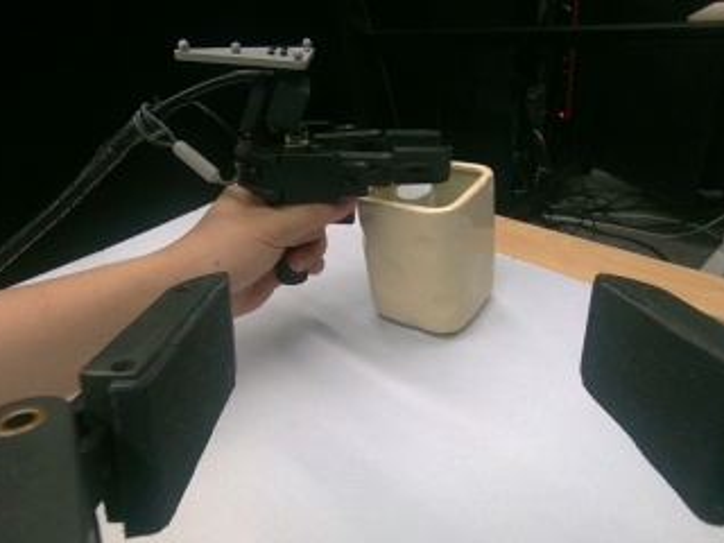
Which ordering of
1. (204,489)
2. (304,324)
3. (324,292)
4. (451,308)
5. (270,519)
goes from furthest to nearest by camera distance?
(324,292), (304,324), (451,308), (204,489), (270,519)

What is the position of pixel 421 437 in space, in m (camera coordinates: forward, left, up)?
(0.296, -0.036, -0.100)

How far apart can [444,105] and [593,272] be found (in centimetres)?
156.5

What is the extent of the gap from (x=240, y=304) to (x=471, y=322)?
17.5 cm

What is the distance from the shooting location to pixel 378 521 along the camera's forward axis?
254mm

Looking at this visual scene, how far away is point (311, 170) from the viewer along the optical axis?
0.297 metres

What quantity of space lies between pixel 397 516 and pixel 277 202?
0.638ft

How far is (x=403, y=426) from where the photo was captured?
1.002 ft

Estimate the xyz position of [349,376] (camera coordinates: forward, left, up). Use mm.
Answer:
(348, 9, -74)

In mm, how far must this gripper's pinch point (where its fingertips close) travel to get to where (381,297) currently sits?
267

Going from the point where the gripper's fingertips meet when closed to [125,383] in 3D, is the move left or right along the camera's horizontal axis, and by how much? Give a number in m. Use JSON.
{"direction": "left", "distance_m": 0.038}

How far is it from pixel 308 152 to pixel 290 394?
6.44 inches

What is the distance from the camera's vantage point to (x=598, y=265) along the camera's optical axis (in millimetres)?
459

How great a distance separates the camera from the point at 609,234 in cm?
174.7

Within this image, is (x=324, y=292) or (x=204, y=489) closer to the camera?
(x=204, y=489)

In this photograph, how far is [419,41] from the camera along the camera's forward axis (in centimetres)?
132.1

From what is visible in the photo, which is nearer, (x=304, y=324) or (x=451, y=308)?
(x=451, y=308)

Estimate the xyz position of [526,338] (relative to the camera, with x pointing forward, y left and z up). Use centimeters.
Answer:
(36.0, -11.9, -4.9)

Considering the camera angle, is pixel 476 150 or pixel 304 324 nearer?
pixel 304 324

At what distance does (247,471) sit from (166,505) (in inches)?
9.32

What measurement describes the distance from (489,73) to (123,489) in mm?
1859

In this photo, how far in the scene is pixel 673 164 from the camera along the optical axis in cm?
158.9

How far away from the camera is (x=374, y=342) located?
37.7cm

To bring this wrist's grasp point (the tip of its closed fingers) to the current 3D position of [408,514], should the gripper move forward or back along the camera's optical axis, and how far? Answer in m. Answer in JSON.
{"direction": "forward", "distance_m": 0.143}

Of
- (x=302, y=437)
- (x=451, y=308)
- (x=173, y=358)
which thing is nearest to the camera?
(x=173, y=358)

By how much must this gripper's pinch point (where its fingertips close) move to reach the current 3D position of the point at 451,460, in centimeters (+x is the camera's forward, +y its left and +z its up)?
(16.8, -4.4, -10.1)

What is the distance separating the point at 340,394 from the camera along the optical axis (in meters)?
0.335
